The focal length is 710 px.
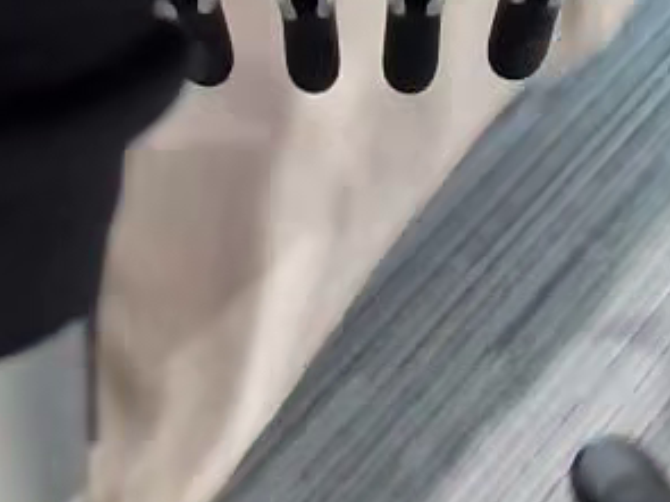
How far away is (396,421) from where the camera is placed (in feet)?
1.78

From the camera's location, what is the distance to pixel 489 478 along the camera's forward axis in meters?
0.52

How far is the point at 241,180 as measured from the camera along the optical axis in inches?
7.58

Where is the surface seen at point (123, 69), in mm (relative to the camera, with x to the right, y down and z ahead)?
(-18, -16, 62)

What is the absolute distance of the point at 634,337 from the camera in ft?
1.77

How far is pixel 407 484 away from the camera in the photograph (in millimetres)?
524

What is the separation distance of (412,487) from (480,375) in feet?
0.32

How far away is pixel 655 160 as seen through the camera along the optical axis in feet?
1.95

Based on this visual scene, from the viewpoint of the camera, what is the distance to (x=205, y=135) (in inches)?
7.18

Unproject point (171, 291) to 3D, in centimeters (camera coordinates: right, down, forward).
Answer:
(-4.3, 1.1, 19.5)

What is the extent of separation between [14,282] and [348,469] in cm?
49.7

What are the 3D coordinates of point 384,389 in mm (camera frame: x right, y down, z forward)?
(40, 107, 553)

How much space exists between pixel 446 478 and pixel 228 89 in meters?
0.41

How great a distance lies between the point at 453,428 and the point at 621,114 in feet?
1.04

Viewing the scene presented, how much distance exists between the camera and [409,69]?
0.17 meters

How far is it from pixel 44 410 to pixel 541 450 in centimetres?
49.9

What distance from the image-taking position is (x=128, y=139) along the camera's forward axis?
0.07 meters
